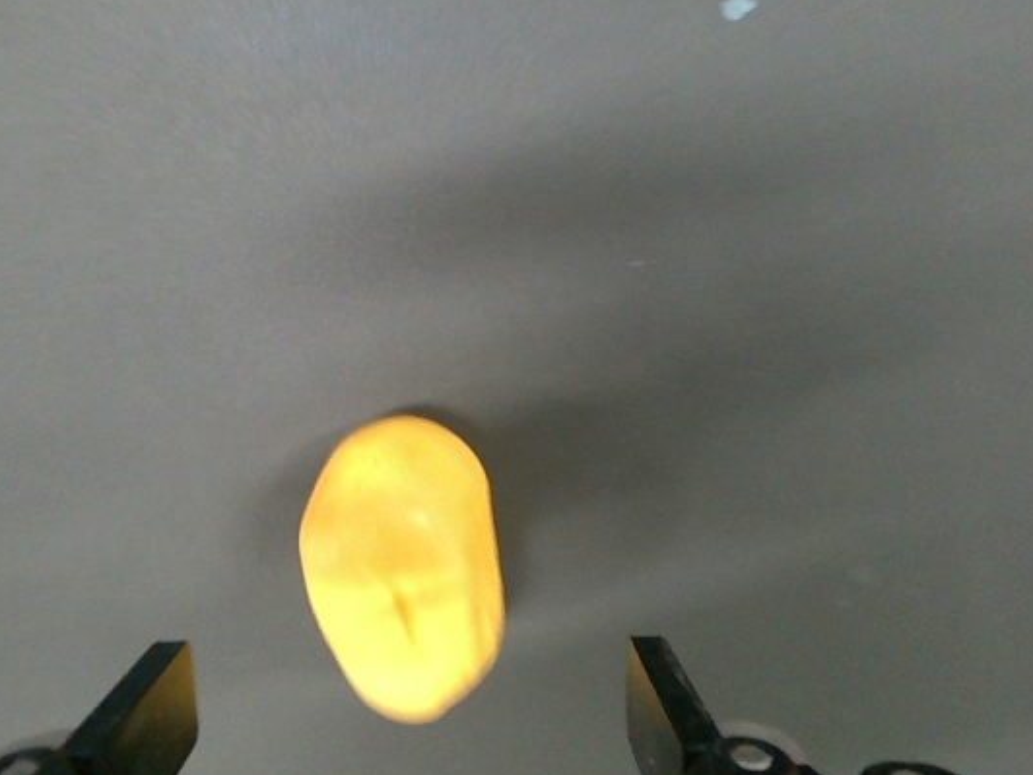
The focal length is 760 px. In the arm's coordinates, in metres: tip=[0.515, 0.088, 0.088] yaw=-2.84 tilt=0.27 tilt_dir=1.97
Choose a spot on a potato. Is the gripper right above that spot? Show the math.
Potato: at (402, 566)
Going straight down, the gripper lands at: (417, 571)
Offset right in the image ≈ -0.004 m
Offset up in the image ≈ 0.001 m
Image right, in the arm's axes = (cos(yaw), sin(yaw)) = (cos(-2.84), sin(-2.84)) = (-0.955, -0.297)
Image up, in the arm's axes = (-sin(yaw), cos(yaw)) = (0.297, -0.955)
Move = offset right × image right + offset up × image up = -0.004 × (-0.955, -0.297) + 0.001 × (0.297, -0.955) = (0.004, 0.000) m
Target = tip + move = (0.515, 0.088) + (0.004, 0.000) = (0.519, 0.088) m
Length of the move = √(0.004² + 0.000²) = 0.004 m
Lined up (within 0.02 m)? 0.004 < 0.02, so yes
